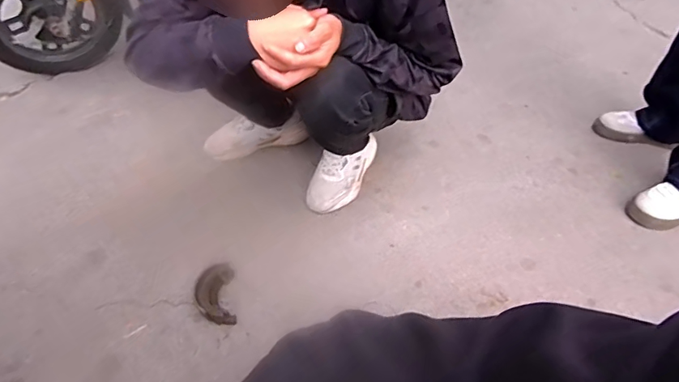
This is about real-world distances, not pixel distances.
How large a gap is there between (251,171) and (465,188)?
521 millimetres

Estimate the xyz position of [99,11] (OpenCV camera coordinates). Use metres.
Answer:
(-0.664, -0.496, 1.253)

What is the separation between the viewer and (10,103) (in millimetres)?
1220

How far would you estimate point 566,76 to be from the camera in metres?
1.479

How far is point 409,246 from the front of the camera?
976 mm

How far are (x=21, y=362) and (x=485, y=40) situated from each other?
1.487 metres

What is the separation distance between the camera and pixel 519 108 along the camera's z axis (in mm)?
1352

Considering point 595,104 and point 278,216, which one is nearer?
point 278,216

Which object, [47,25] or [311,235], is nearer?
[311,235]

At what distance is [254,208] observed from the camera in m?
1.042

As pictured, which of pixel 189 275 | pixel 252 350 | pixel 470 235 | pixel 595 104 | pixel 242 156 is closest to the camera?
pixel 252 350

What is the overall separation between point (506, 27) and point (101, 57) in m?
1.337

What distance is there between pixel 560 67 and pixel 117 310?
1.491 metres

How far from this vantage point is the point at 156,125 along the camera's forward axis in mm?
1162

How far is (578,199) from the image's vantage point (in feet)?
3.539

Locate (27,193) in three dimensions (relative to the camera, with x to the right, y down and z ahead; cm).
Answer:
(-70.5, 0.5, 102.6)

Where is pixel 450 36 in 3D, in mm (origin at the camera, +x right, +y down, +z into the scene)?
(177, -245, 721)

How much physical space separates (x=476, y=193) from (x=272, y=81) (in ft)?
2.093

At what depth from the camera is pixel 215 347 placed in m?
0.807

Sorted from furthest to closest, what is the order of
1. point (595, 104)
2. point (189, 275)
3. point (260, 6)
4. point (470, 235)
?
point (595, 104) → point (470, 235) → point (189, 275) → point (260, 6)

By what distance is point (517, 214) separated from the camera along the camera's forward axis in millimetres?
1050

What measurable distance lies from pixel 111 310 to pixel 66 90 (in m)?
0.719

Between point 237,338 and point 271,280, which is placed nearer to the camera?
point 237,338
